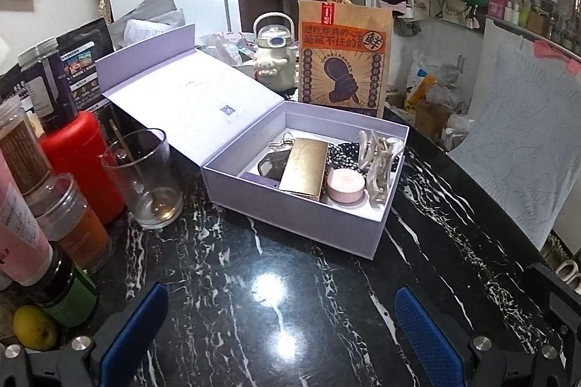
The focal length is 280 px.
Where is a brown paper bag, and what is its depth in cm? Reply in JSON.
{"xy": [344, 41], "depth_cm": 38.3}
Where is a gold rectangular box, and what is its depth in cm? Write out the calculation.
Location: (304, 173)
Edges: (287, 162), (325, 172)
Apparent size = √((325 − 287)² + (172 − 162)²) = 39 px
Real size ≈ 4.5 cm
Depth = focal length × real size / apparent size = 280 × 4.5 / 39 = 32.3 cm
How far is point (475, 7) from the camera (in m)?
1.554
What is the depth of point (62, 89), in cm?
24.6
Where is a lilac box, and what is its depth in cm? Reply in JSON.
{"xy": [218, 117], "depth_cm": 39.0}
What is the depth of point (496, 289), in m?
0.238
